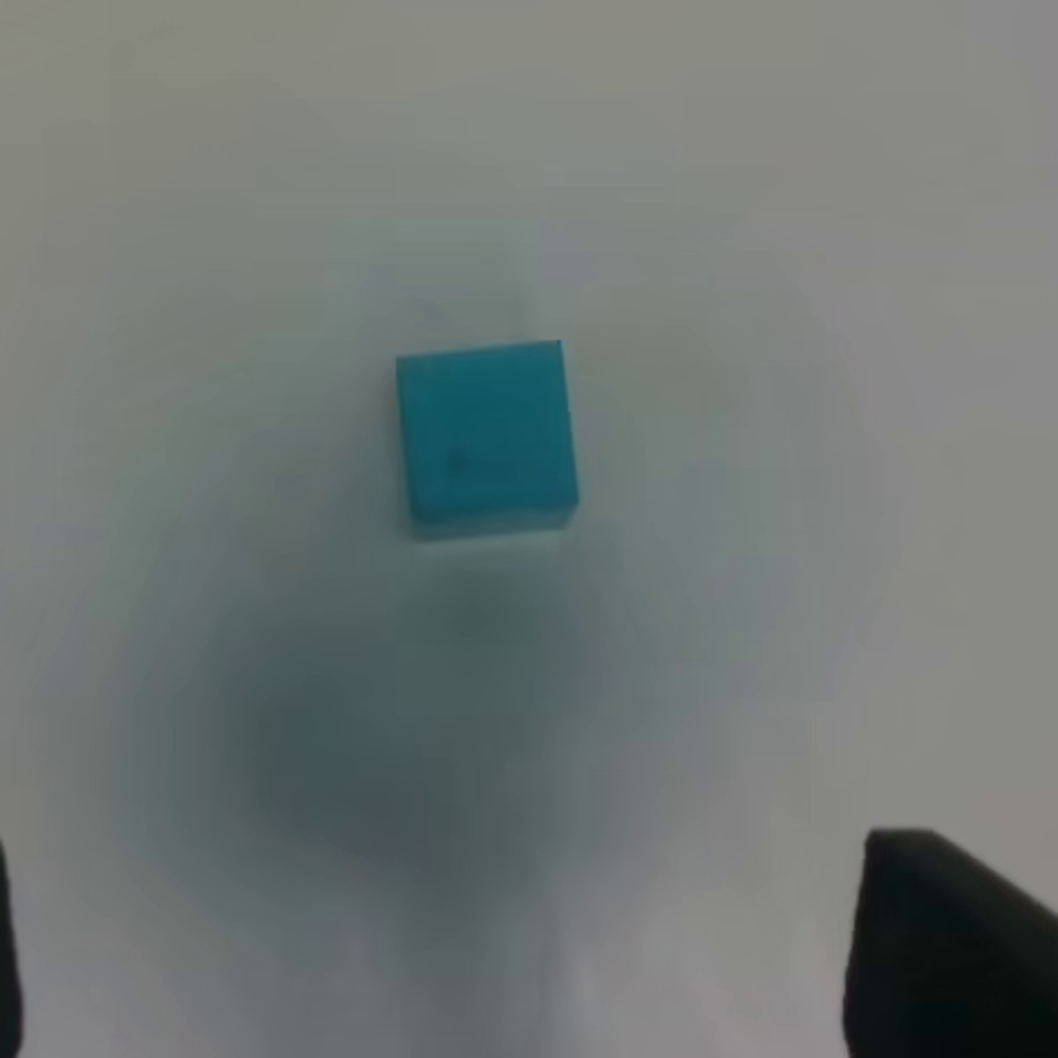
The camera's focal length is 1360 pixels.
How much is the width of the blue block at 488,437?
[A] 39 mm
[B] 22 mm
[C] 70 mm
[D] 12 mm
A
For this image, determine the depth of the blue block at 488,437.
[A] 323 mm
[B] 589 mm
A
